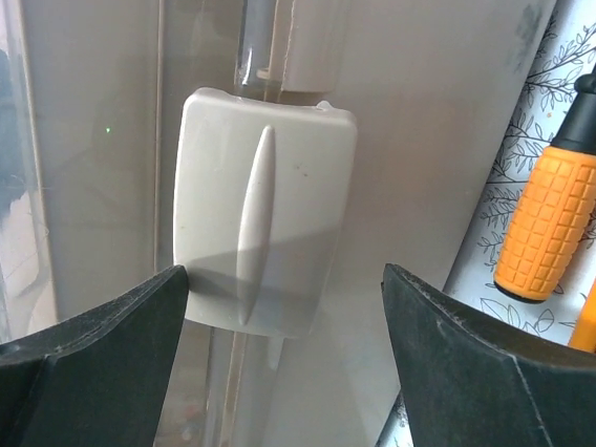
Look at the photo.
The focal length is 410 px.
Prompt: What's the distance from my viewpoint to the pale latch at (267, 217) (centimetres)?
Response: 13.1

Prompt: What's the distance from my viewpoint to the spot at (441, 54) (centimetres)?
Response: 14.5

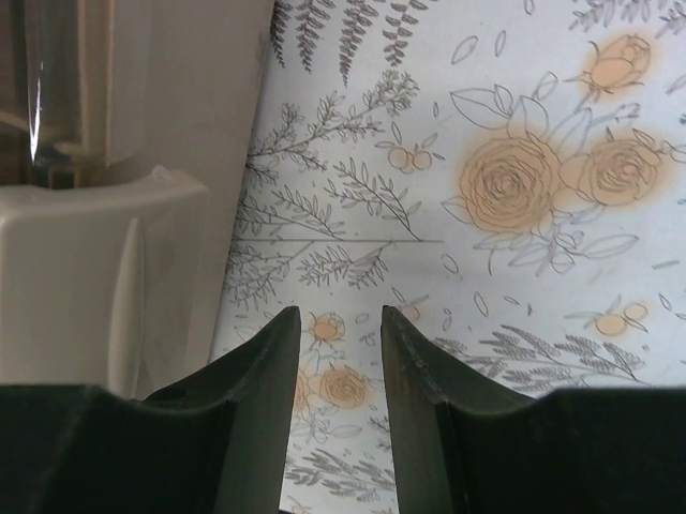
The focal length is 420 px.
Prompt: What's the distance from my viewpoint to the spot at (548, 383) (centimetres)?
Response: 20.3

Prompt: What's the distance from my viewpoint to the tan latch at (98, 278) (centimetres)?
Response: 10.0

